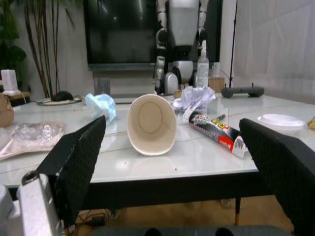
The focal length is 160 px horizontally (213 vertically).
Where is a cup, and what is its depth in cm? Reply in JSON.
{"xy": [151, 124], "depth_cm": 38.8}
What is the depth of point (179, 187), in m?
0.249
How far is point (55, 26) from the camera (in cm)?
231.5
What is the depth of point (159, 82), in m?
1.148
